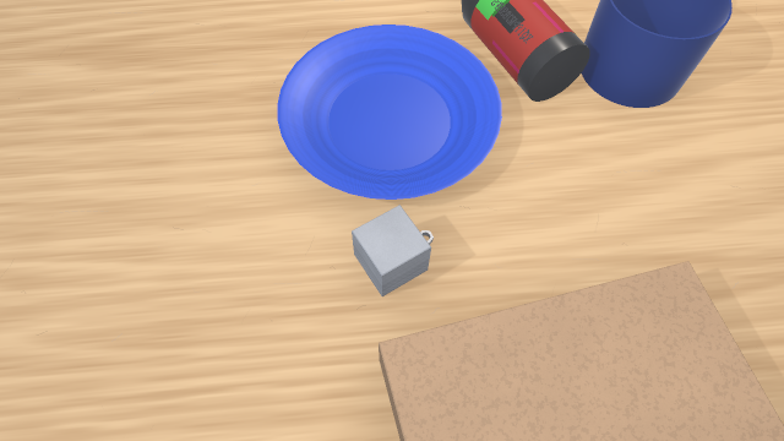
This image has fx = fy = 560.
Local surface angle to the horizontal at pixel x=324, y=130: 24 deg
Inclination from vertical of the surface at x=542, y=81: 0 deg
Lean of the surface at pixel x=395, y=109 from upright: 90 deg
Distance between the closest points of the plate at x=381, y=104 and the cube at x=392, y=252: 1.2 cm
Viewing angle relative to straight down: 29 deg
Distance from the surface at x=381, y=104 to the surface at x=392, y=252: 15.0 cm
